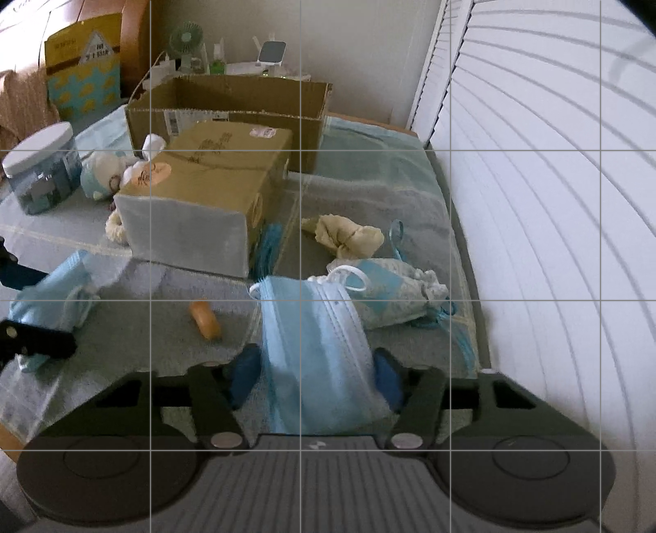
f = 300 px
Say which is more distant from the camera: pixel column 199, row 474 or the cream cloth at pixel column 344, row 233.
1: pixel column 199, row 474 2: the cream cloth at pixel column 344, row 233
2
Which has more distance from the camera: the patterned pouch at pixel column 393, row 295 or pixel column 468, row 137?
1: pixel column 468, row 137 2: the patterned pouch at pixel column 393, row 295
1
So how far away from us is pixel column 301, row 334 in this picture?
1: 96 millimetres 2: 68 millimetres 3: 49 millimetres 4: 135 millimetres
4
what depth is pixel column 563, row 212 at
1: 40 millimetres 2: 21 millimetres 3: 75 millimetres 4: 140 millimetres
4
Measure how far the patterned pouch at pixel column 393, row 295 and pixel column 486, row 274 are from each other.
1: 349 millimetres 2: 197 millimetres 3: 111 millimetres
3
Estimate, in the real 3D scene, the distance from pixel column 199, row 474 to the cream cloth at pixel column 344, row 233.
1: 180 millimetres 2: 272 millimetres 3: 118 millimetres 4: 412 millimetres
1
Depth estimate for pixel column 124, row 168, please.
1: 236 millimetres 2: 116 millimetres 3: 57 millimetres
1
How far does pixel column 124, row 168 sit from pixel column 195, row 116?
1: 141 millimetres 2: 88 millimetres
2
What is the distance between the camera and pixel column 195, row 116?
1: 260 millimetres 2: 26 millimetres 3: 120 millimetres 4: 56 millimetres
1
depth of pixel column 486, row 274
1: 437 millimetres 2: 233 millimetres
2
